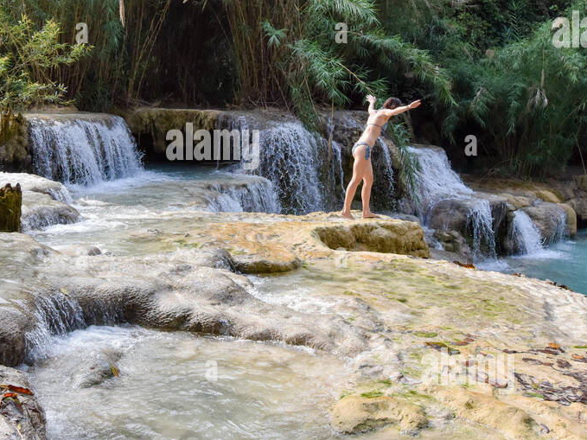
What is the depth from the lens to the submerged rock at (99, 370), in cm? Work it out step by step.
Edges: (113, 349), (84, 388)
Real size across the line of sight: about 24.2 cm
Size in the image = sqrt((113 - 84)^2 + (388 - 349)^2) = 49 px
Focal length: about 800 px
Depth = focal length * real size / size in the image = 800 * 24.2 / 49 = 395.1 cm
